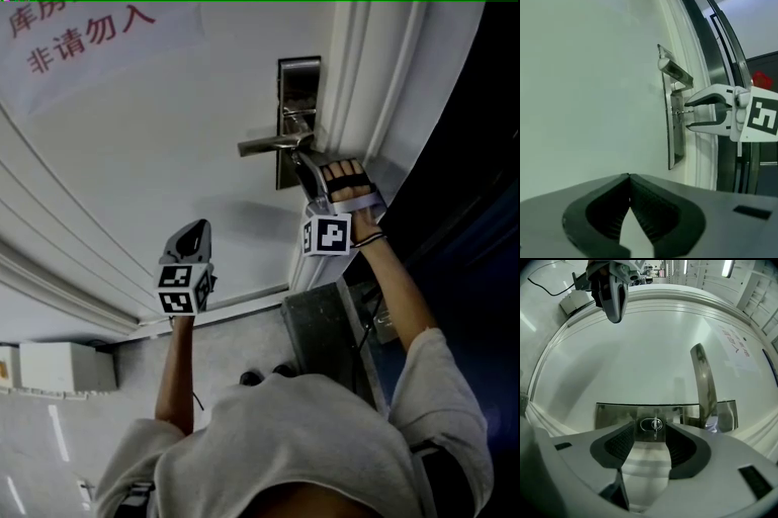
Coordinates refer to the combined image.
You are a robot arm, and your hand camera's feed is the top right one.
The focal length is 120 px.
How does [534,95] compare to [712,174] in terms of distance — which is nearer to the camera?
[534,95]

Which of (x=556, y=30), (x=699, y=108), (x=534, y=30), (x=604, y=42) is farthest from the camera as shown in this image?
(x=699, y=108)

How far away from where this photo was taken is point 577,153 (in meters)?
0.137

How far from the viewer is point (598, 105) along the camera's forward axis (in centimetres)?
16.0

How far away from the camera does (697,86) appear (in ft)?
1.173

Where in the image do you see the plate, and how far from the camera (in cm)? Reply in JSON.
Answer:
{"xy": [673, 140], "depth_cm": 29.1}

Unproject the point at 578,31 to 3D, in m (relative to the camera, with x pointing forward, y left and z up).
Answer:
(0.129, 0.111, 0.159)

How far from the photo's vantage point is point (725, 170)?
1.745 ft

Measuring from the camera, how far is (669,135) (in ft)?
0.933

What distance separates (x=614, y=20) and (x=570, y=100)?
0.673ft

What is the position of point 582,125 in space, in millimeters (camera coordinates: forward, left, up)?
(143, 89, 3)

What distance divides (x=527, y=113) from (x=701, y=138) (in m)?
0.397

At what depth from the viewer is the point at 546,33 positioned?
0.094m

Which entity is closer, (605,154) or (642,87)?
(605,154)

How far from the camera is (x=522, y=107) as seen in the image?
8.6cm

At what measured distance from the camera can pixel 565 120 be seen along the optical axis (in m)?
0.125

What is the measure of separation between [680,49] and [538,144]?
1.462ft

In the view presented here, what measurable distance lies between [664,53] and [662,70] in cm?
16.5
